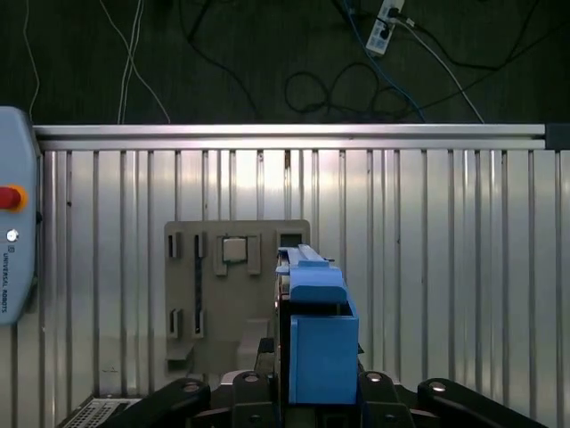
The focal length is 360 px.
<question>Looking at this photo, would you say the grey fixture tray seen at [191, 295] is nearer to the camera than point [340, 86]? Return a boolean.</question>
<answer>true</answer>
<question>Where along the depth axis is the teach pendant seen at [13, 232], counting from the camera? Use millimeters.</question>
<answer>470 mm</answer>
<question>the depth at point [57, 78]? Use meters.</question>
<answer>1.366 m</answer>
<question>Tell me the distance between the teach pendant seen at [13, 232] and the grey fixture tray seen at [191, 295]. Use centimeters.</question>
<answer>25.2 cm</answer>
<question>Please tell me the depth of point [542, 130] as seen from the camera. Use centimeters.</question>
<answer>51.6 cm</answer>
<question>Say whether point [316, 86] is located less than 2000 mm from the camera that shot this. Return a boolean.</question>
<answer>true</answer>
